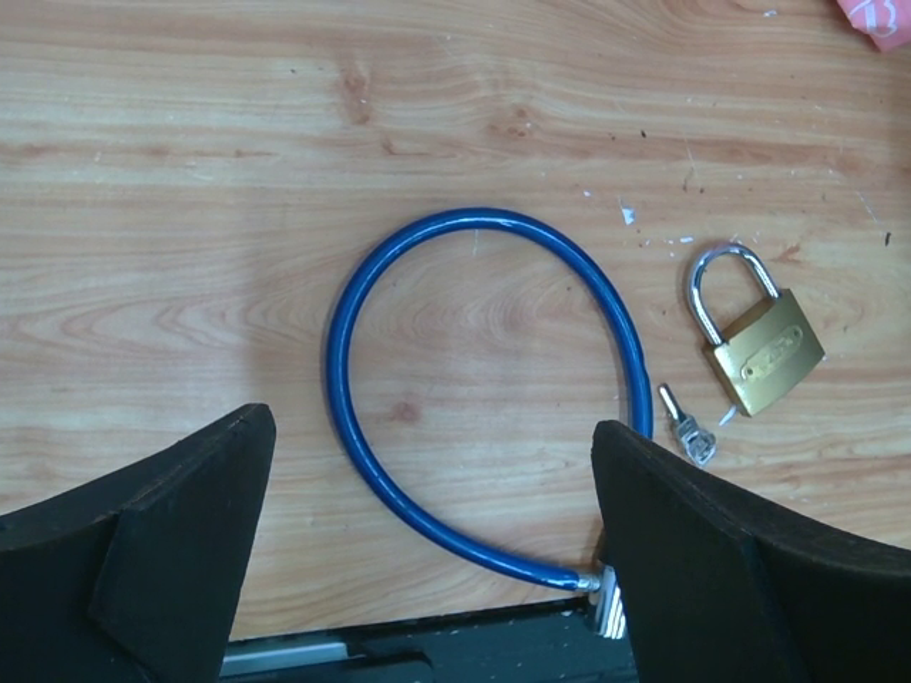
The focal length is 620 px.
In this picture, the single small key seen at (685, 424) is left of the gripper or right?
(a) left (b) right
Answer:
b
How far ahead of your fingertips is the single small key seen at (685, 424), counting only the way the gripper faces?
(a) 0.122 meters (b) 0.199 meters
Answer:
a
